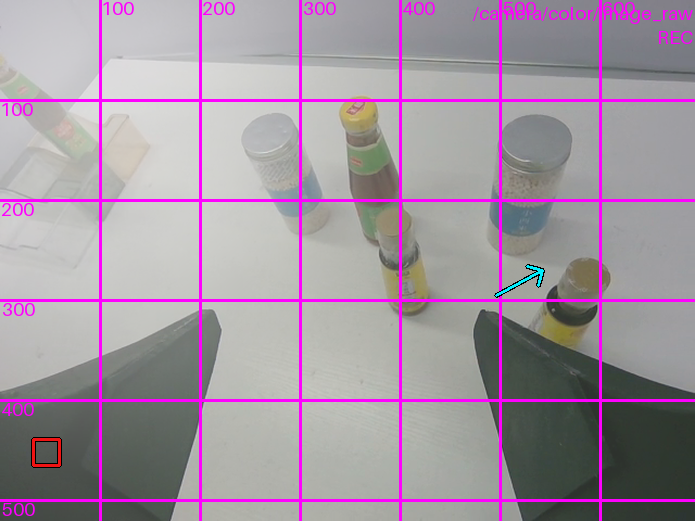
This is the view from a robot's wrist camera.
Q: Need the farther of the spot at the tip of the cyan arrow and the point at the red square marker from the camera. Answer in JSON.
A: {"result": "spot at the tip of the cyan arrow"}
